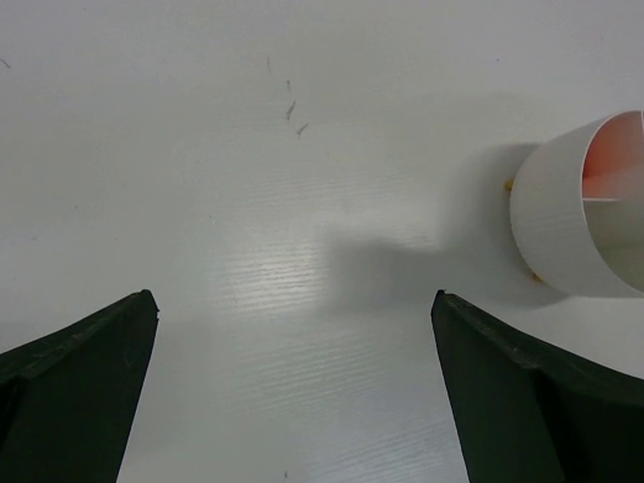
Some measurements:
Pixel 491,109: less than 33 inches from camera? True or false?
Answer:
True
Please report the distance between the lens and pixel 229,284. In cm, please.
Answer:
About 35.0 centimetres
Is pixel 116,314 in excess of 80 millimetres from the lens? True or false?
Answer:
True
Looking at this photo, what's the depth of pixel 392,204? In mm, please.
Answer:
About 403 millimetres
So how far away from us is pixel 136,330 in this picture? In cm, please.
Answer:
About 13.3 centimetres
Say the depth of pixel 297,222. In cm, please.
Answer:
About 37.3 centimetres
